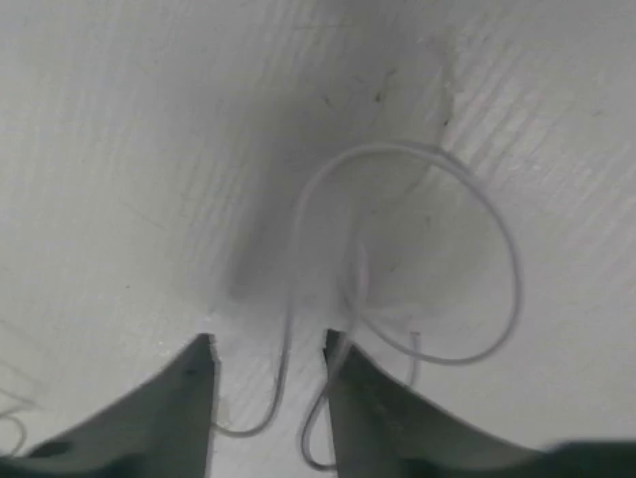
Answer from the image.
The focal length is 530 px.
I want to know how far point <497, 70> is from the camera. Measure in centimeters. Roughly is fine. Approx. 13 centimeters
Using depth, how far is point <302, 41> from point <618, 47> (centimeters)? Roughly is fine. Approx. 7 centimeters
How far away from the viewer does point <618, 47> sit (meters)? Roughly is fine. Approx. 0.12 meters
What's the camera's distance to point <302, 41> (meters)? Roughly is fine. Approx. 0.13 meters
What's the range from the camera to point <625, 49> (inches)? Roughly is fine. Approx. 5 inches
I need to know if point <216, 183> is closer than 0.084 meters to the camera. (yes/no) No
